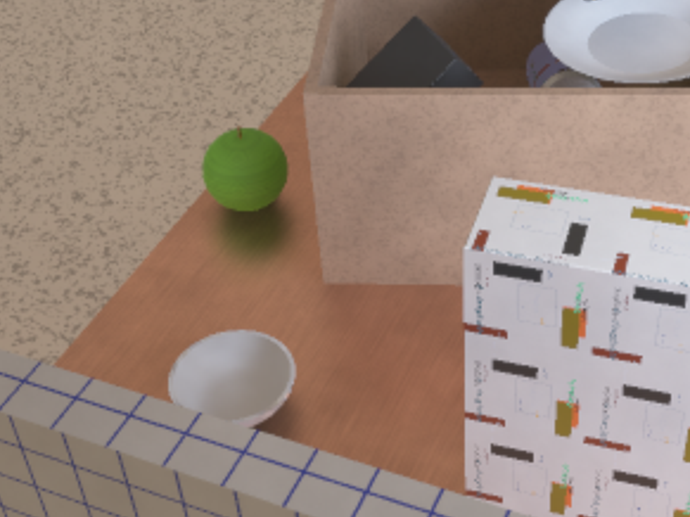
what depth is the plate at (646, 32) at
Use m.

roughly 0.896 meters

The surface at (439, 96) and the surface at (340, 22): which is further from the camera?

the surface at (340, 22)

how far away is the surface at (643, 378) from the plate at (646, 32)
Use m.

roughly 0.448 meters

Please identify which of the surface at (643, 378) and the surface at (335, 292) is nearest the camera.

the surface at (643, 378)

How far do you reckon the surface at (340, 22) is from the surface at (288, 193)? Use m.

roughly 0.155 meters

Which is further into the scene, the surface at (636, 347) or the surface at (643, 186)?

the surface at (643, 186)

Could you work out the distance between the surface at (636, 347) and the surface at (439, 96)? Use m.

roughly 0.300 meters

